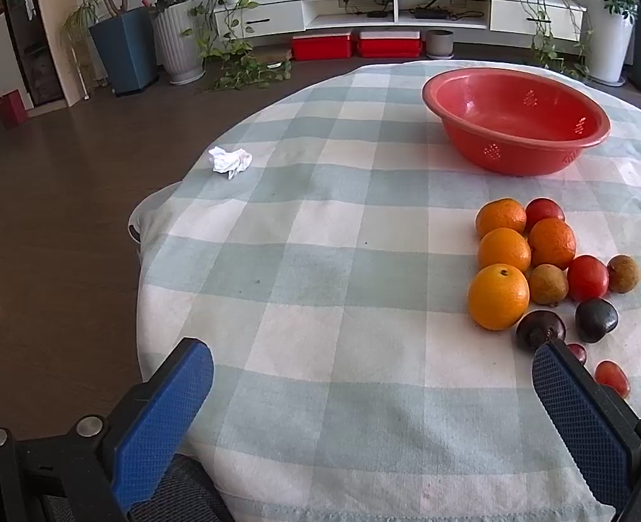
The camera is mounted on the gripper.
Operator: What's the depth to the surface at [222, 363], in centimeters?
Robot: Around 23.4 centimeters
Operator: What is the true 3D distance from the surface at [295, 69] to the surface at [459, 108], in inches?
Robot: Around 73.2 inches
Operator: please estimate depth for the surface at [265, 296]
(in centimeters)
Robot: Around 27.0 centimeters
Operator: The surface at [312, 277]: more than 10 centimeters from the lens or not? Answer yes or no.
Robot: Yes
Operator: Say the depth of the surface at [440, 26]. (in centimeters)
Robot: Around 183.2 centimeters
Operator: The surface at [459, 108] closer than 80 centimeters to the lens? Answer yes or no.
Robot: Yes
